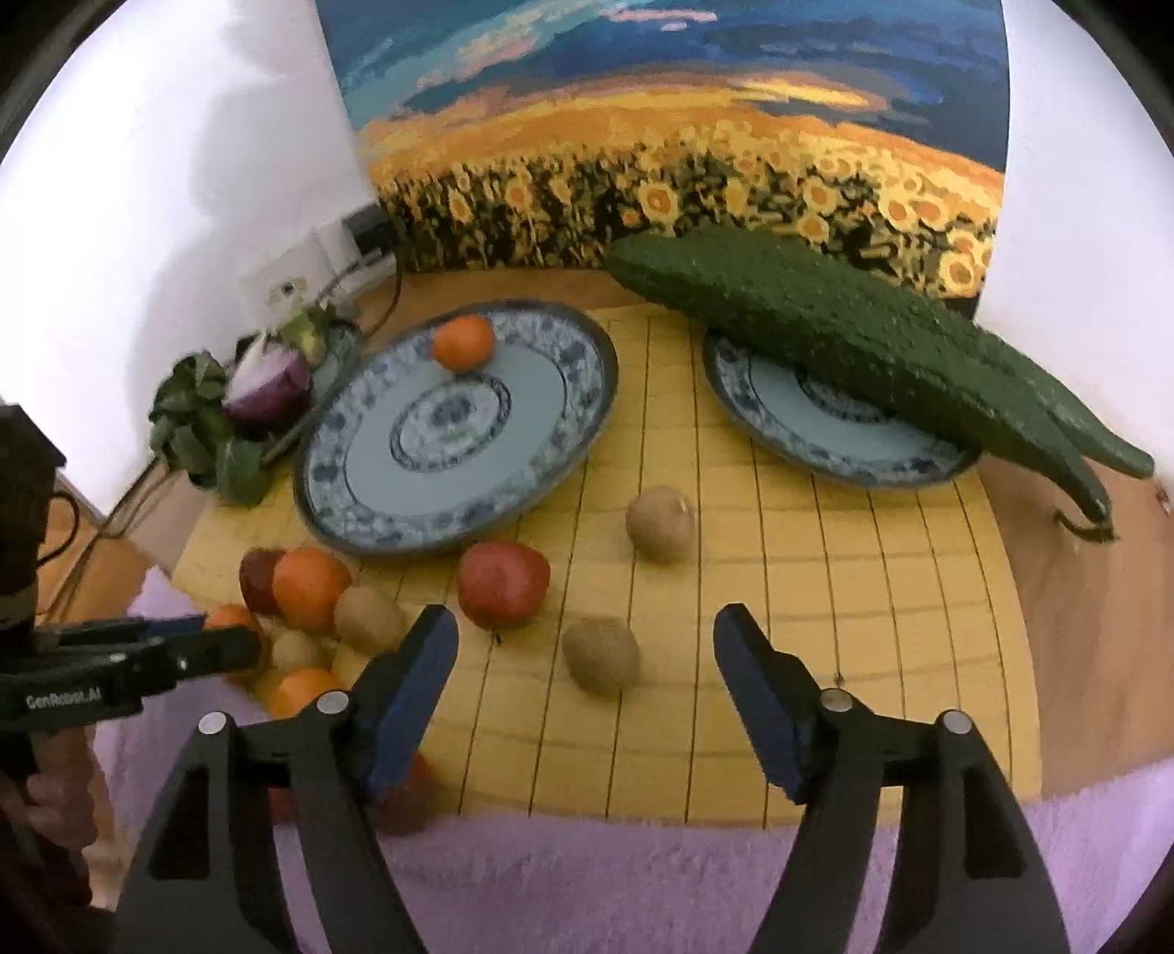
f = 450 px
**Down or up in the picture: which way must the big blue-patterned plate near 417,455 go to end up at the tan round fruit near 601,650? Return JSON.**
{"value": "down"}

**Measured from the camera, is the big blue-patterned plate near 417,455 farther or closer than the red fruit near 503,581? Return JSON.**
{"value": "farther"}

**So to get the tan round fruit near 601,650 to the big blue-patterned plate near 417,455, are we moving it closer to the camera or farther from the camera? Return JSON.**
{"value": "farther"}

**With the tan round fruit near 601,650 as the goal, is the required motion of the big blue-patterned plate near 417,455 to the left or to the right in the image? Return JSON.**
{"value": "right"}

**Does the tan round fruit near 601,650 have a width smaller than 40 mm? Return JSON.**
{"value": true}

**Is the measured width of the red fruit near 503,581 above 70 mm? Return JSON.**
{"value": false}

